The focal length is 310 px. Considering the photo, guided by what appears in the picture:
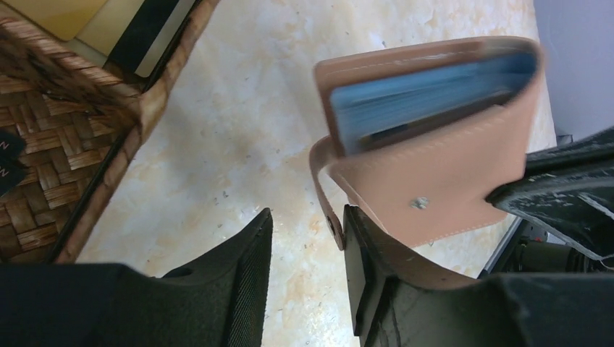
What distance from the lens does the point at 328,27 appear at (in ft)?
0.783

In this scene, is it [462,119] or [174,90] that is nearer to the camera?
[462,119]

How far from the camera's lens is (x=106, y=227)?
0.511 ft

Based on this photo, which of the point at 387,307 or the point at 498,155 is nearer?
the point at 387,307

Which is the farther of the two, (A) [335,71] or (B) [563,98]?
(B) [563,98]

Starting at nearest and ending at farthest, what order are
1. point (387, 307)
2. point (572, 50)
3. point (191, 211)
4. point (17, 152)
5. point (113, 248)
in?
1. point (387, 307)
2. point (17, 152)
3. point (113, 248)
4. point (191, 211)
5. point (572, 50)

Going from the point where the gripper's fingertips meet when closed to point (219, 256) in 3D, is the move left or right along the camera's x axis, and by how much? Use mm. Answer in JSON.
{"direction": "left", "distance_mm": 26}

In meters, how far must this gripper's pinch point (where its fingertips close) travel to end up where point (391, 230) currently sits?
0.044

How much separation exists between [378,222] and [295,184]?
0.087 meters

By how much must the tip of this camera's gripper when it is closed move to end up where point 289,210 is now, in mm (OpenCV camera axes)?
(-16, 6, 71)

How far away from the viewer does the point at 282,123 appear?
0.216 meters

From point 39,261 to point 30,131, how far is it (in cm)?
5.8

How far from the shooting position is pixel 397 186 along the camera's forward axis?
12.4 centimetres

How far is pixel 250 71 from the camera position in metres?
0.201

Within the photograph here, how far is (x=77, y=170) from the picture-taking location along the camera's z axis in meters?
0.147

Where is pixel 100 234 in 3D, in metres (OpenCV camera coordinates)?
(-0.105, 0.030, 0.154)

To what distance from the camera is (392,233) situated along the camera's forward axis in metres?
0.163

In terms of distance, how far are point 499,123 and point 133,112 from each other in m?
0.115

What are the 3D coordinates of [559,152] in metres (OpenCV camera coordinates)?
(0.115, -0.010, 0.144)

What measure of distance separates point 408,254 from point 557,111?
0.656 meters

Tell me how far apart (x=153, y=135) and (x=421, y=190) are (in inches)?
5.47

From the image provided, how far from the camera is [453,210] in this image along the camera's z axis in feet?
0.498

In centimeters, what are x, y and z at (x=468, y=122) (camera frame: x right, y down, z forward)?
(5.0, -1.6, 9.9)

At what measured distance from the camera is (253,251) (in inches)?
3.72

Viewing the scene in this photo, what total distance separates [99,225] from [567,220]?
0.237 metres

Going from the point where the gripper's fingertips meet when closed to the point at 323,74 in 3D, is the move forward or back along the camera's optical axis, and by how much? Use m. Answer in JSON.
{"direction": "back", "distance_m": 0.042}

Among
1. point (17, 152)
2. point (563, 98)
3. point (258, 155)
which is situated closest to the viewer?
point (17, 152)
